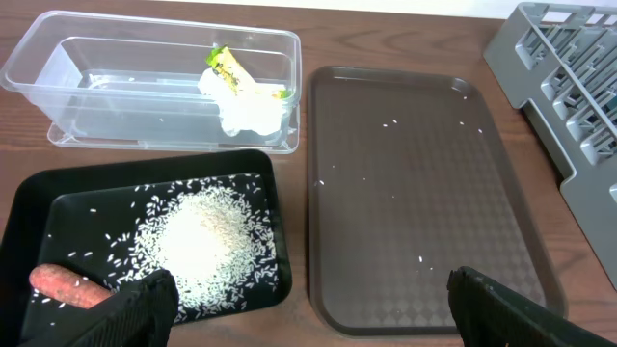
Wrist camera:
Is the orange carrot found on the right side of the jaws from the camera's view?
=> no
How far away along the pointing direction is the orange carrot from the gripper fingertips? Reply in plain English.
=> Looking down the gripper's axis, the fingertips are behind the orange carrot by 6.1 inches.
